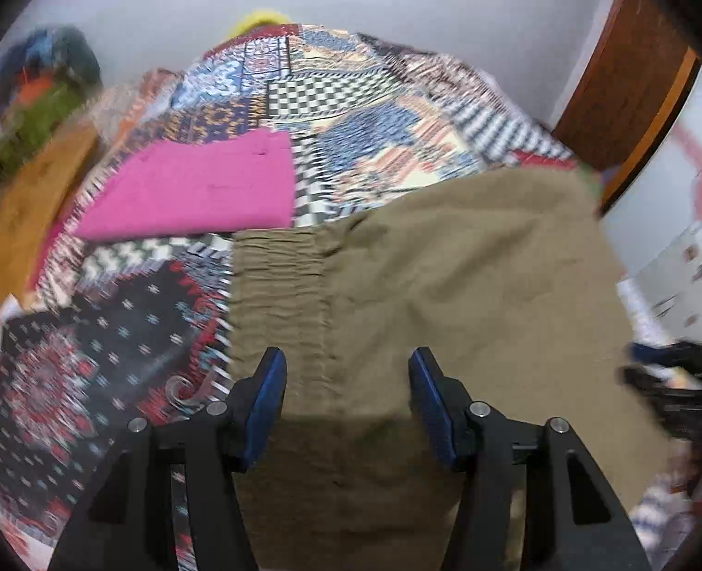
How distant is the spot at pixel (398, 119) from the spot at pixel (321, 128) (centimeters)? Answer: 12.7
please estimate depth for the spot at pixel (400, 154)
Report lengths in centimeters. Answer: 23.2
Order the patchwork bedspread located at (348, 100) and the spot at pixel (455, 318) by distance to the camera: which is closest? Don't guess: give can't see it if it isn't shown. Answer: spot at pixel (455, 318)
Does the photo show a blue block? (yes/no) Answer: No
